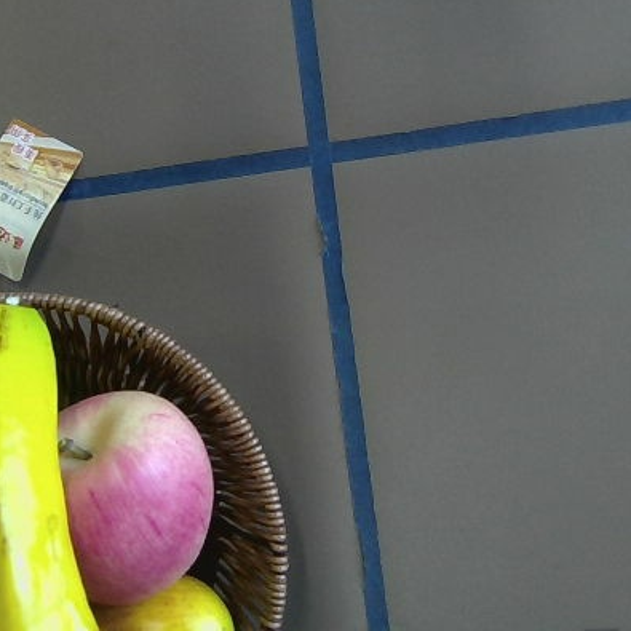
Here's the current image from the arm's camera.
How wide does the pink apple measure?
Edge to edge, the pink apple spans 5.8 centimetres.
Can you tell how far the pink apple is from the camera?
The z-distance from the camera to the pink apple is 27.7 centimetres.
